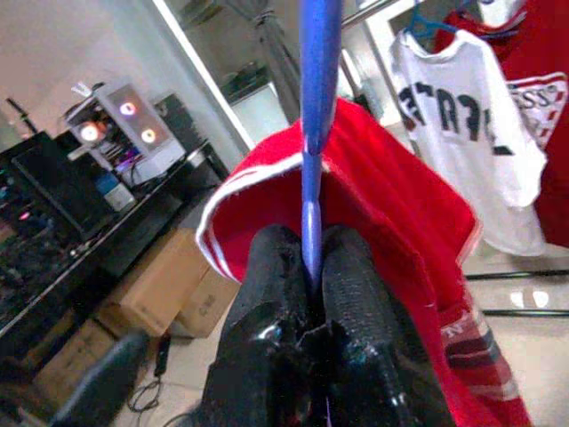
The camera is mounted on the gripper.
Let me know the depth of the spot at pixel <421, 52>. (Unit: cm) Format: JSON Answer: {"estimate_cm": 67.6}
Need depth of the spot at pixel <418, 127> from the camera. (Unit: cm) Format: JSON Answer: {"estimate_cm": 82.8}
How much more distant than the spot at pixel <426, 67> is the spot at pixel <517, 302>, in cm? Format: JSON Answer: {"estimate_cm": 30.3}
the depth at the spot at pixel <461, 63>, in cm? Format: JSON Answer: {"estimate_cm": 59.7}
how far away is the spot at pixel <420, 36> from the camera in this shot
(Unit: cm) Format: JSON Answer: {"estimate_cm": 70.2}
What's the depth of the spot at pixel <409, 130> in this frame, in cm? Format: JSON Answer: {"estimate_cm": 87.2}
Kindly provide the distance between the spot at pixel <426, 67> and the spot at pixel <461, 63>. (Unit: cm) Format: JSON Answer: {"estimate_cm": 9.3}
